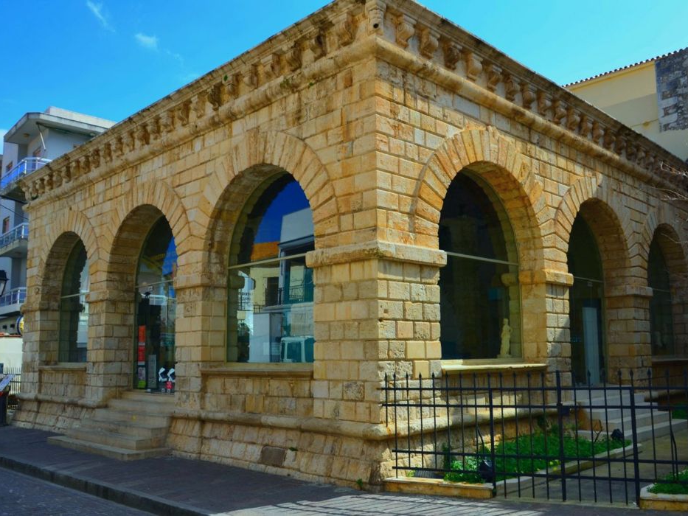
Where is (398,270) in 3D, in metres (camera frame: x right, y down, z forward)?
(0.67, 0.16, 8.13)

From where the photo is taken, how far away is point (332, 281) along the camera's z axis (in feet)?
27.6

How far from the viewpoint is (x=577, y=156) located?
11785 mm

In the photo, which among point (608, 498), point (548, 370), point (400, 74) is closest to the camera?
point (608, 498)

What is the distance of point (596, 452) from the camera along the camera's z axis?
29.8ft

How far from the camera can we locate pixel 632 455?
9.38 m

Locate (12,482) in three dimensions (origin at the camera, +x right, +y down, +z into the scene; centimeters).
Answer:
(-465, 315, 933)

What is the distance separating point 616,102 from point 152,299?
14.1m

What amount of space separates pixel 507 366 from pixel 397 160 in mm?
3360

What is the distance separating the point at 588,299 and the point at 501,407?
642 cm

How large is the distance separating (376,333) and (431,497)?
1.90 meters

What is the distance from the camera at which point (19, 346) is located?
24030 mm

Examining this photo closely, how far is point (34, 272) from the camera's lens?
15.8 m

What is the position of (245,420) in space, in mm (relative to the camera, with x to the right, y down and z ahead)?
(-1389, 2286, 9348)

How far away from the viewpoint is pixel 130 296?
43.1ft

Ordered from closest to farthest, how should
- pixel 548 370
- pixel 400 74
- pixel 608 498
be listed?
pixel 608 498, pixel 400 74, pixel 548 370

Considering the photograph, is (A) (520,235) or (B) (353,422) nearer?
(B) (353,422)

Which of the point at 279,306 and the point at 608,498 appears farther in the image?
the point at 279,306

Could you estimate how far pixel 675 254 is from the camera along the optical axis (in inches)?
604

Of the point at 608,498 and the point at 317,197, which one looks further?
the point at 317,197

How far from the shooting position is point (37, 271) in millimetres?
15543

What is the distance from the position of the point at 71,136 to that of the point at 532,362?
84.4ft

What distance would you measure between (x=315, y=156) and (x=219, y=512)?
4.54m
